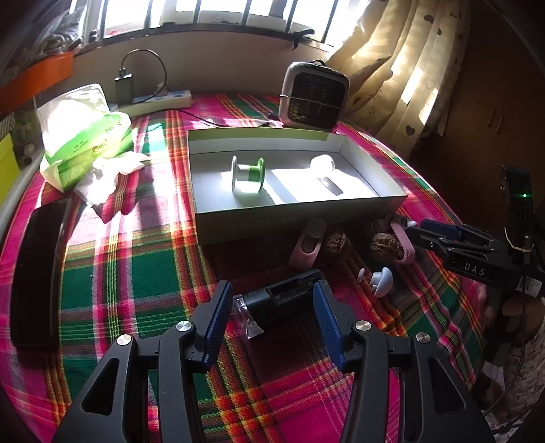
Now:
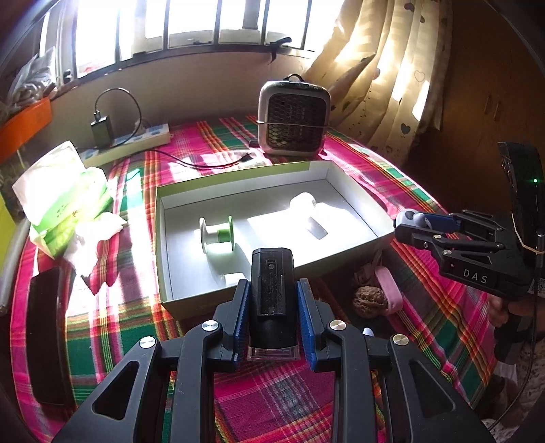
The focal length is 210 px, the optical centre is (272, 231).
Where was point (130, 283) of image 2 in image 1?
[149, 212]
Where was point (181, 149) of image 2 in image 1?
[203, 112]
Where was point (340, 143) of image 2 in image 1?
[350, 130]
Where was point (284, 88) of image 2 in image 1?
[310, 69]
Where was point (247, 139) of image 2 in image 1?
[266, 113]
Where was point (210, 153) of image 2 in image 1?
[232, 118]
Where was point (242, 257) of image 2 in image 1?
[267, 197]
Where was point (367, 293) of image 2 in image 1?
[383, 238]
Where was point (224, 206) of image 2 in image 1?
[249, 157]
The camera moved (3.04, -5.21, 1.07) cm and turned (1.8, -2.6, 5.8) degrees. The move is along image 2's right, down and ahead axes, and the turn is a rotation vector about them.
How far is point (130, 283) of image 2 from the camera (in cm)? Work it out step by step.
Match in image 1: (149, 212)
Lens distortion: too large to triangulate
Depth by eye ≈ 16.7 cm
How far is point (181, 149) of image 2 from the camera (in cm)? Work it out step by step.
Match in image 1: (203, 112)
Lens distortion: too large to triangulate
Depth by eye ≈ 35.2 cm
